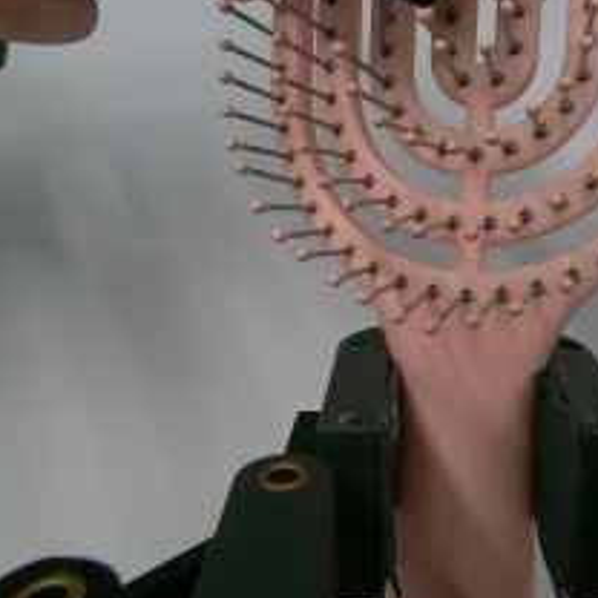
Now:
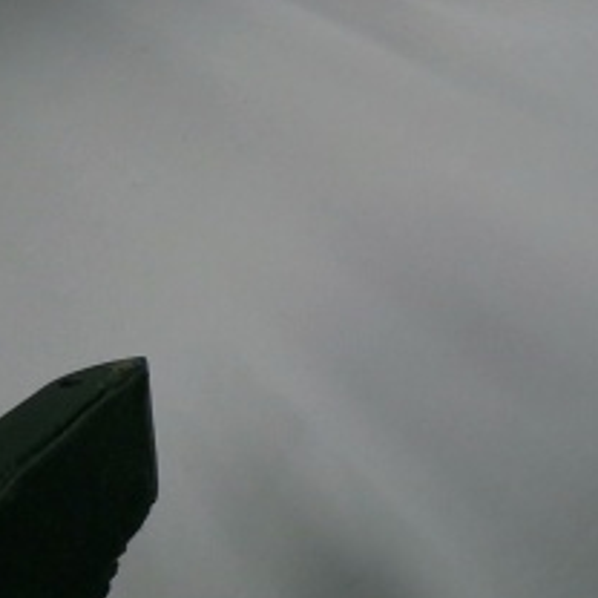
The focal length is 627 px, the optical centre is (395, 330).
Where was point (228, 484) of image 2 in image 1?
out of view
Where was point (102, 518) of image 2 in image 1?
on the gripper
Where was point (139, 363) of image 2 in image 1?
on the gripper
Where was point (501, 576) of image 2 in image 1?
out of view
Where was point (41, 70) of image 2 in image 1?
[267, 302]
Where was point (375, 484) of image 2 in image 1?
out of view
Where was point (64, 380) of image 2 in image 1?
on the gripper
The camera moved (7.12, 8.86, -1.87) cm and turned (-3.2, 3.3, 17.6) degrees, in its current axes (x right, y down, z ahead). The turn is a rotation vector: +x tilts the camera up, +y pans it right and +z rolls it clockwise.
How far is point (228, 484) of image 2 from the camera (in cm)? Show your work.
Match in image 1: out of view, so can't triangulate
Depth ≈ 12.5 cm
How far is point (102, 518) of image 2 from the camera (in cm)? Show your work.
Match in image 1: it moves with the camera, so can't triangulate
Depth ≈ 7.5 cm
